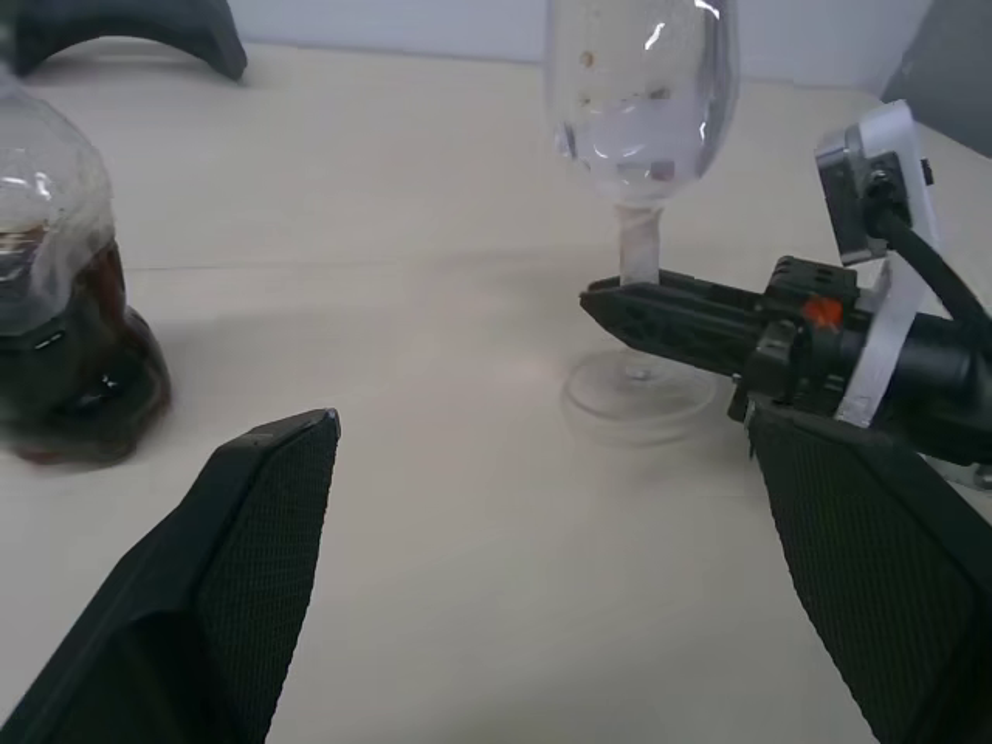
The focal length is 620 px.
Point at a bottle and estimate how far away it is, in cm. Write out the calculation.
Pixel: (84, 375)
Edge pixels: (85, 137), (85, 461)
Size in the image = 461 - 137 = 324 px
Actual size ≈ 11.4 cm
Depth = focal length × actual size / size in the image = 620 × 11.4 / 324 = 21.8 cm
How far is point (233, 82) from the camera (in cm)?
50.1
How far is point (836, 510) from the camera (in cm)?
7.8
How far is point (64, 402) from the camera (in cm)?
20.9
